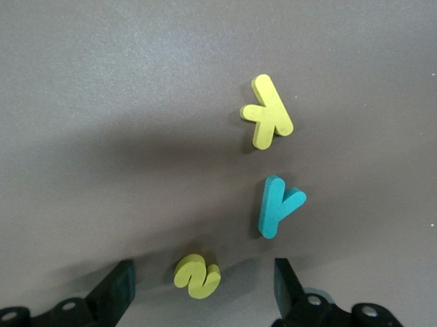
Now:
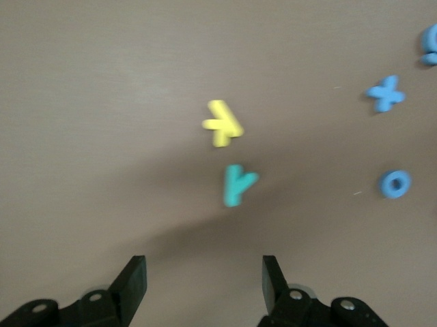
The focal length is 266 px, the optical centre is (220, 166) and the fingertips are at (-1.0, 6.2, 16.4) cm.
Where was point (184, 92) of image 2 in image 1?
[212, 59]
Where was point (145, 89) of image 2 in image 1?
[149, 46]
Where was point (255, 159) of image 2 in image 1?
[303, 172]
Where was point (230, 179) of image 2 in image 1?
[270, 198]
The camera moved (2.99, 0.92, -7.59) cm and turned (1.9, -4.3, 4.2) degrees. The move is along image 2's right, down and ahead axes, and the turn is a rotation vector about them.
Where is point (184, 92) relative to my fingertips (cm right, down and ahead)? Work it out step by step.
In image 1: (212, 59)
Lens distortion: small
Corrected for the turn = (212, 59) rotated by (-1.9, 4.3, -4.2) degrees = (225, 69)
Parallax in x = 225 - 184 = 41 px
Pixels from centre = 225 - 220 = 5 px
Depth = (focal length * move right - pixels from centre * move ahead) / parallax = (266 * 2.99 - 5 * (-7.59)) / 41 = (795.34 - (-37.95)) / 41 = 833.29 / 41 = 20.3 cm
Right of the camera = (x - centre x) * depth / focal length = (184 - 220) * 20.3 / 266 = -2.7 cm
Down from the camera = (y - centre y) * depth / focal length = (92 - 166) * 20.3 / 266 = -5.6 cm
From the fingertips = (right, down, depth) - fingertips = (-2.7, -5.6, 20.3) - (-1.0, 6.2, 16.4) = (-1.7, -11.8, 3.9) cm
Would the fingertips close on that exact spot? no
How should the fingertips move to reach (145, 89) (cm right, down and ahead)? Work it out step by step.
In image 1: (149, 46)
Lens distortion: small
Corrected for the turn = (149, 46) rotated by (-1.9, 4.3, -4.2) degrees = (163, 63)
Parallax in y = 63 - 89 = -26 px
Pixels from centre = 63 - 166 = -103 px
Depth = (focal length * move down - pixels from centre * move ahead) / parallax = (266 * 0.92 - (-103) * (-7.59)) / (-26) = (244.72 - 781.77) / (-26) = -537.05 / (-26) = 20.7 cm
Right of the camera = (x - centre x) * depth / focal length = (145 - 220) * 20.7 / 266 = -5.8 cm
Down from the camera = (y - centre y) * depth / focal length = (89 - 166) * 20.7 / 266 = -6.0 cm
From the fingertips = (right, down, depth) - fingertips = (-5.8, -6.0, 20.7) - (-1.0, 6.2, 16.4) = (-4.8, -12.2, 4.3) cm
Would the fingertips close on that exact spot? no
